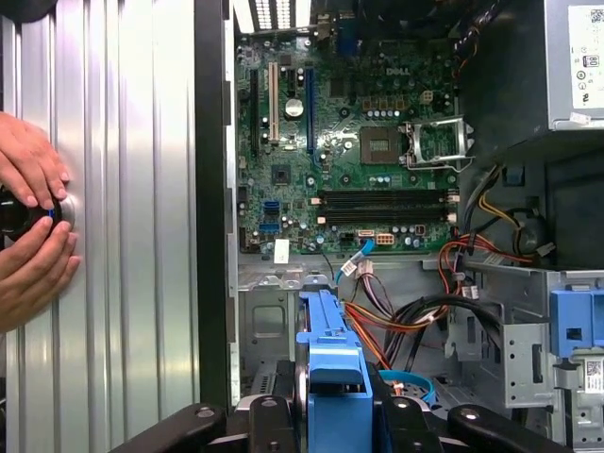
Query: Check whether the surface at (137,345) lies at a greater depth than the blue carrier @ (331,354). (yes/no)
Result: Yes
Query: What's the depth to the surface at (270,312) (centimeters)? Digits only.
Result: 42.4
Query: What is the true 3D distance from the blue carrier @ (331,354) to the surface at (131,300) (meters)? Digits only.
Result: 0.371
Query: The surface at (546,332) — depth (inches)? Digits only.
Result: 10.5
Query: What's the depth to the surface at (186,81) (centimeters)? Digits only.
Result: 43.4
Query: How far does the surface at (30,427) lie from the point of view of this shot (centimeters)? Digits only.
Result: 41.9
